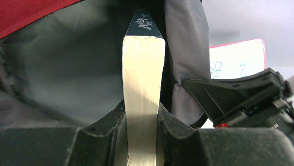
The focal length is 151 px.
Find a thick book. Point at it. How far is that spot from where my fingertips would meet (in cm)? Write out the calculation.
Where the fingertips would meet: at (141, 102), depth ≈ 14.9 cm
Thick book: at (143, 86), depth ≈ 9.1 cm
Ahead = object depth - fingertip depth = 9.1 - 14.9 = -5.8 cm
Right of the fingertips ≈ 0.2 cm
Down from the fingertips ≈ -1.6 cm
Total distance = sqrt(ahead^2 + right^2 + down^2) = sqrt((-5.8)^2 + 0.2^2 + (-1.6)^2) = 6.0 cm
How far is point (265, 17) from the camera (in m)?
0.497
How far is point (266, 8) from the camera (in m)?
0.464
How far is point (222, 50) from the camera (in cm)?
55.3
